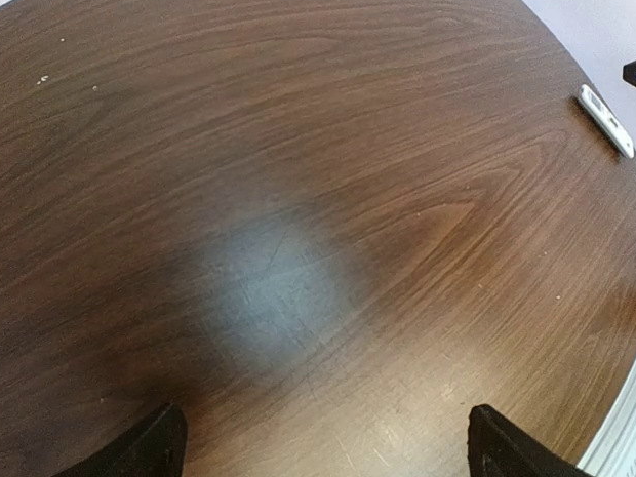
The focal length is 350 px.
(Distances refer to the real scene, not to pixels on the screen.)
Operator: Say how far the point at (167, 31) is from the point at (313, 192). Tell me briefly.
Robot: That's roughly 19.4 cm.
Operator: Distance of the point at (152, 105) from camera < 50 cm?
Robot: yes
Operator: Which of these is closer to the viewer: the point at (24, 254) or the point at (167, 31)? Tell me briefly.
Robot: The point at (24, 254) is nearer the lens.
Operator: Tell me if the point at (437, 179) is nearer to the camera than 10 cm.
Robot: no
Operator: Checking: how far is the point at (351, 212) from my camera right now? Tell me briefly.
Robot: It's roughly 22.7 cm from the lens.
